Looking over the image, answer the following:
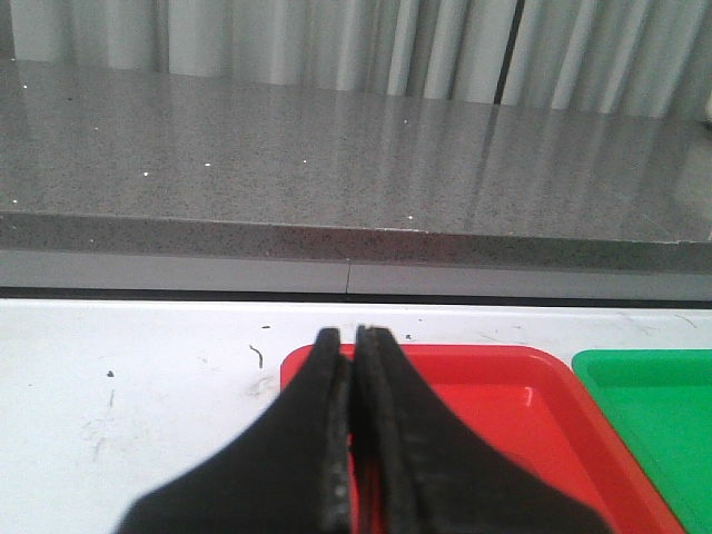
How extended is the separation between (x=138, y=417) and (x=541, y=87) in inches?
39.41

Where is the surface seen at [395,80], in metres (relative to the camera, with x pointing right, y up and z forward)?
(0.075, 0.315, 1.065)

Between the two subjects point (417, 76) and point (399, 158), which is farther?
point (417, 76)

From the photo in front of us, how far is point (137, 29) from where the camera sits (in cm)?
100.1

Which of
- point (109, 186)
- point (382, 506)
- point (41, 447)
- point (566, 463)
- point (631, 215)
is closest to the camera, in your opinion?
point (382, 506)

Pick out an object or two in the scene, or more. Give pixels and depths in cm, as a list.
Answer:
- red tray (501, 402): 49.3 cm

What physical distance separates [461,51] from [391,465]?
1.123 metres

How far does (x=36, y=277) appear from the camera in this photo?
55.4 cm

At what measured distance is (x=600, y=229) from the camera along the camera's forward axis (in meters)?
0.623

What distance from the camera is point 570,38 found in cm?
106.6

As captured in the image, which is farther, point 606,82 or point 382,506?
point 606,82

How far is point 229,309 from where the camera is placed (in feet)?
1.886

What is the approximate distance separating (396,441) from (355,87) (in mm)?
1045

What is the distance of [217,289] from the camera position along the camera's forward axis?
589 millimetres

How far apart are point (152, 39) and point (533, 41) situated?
0.732m

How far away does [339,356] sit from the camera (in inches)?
4.38

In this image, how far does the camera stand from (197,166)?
661 mm

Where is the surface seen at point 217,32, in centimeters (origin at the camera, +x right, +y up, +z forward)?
(-25.7, 38.5, 101.0)
